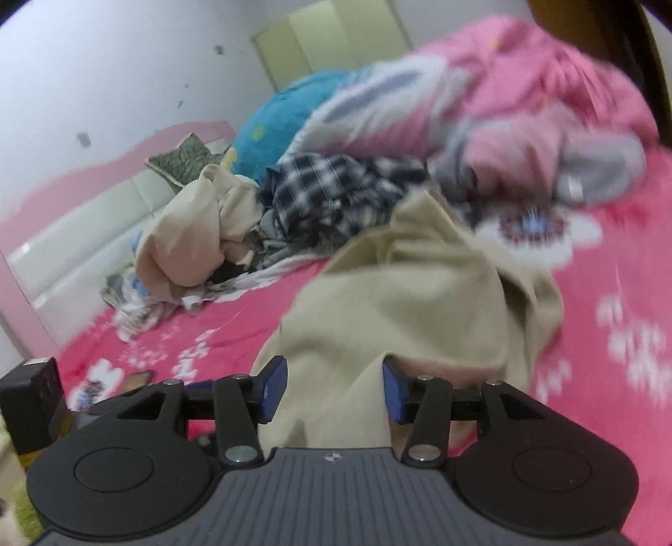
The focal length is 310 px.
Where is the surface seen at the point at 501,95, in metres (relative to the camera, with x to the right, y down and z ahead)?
(0.386, -0.446, 0.552)

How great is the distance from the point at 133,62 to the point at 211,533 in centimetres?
186.6

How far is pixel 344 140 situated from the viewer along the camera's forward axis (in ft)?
1.996

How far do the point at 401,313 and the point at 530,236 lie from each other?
0.356 metres

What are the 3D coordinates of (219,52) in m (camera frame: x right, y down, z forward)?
(-0.772, -1.572, 1.547)

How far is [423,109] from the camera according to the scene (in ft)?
1.825

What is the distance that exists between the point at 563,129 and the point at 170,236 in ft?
2.633

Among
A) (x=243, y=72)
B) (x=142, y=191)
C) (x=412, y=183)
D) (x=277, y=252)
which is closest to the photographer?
(x=412, y=183)

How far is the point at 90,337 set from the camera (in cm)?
74.2

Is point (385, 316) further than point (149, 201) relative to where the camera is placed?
No

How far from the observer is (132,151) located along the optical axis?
108.0 centimetres

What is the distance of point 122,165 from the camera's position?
40.82 inches

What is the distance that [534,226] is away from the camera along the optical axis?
43.5 centimetres

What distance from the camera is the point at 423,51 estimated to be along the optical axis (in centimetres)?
61.9

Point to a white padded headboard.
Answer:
(84,235)

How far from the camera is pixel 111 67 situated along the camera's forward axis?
932mm

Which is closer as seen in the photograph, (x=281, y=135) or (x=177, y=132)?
(x=281, y=135)

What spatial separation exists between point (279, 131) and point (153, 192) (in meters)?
0.701
